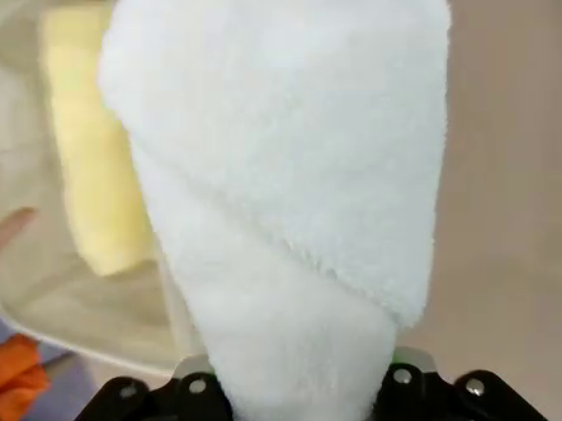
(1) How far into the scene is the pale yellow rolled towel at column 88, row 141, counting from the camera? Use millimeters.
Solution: 338 mm.
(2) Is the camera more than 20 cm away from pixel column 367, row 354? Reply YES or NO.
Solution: NO.
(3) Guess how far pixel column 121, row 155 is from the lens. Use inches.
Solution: 13.6 in.
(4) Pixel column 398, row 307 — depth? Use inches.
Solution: 3.7 in.
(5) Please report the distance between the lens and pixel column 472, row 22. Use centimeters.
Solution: 28.2 cm.
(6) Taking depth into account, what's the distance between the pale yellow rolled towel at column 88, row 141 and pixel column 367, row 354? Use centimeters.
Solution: 30.8 cm.
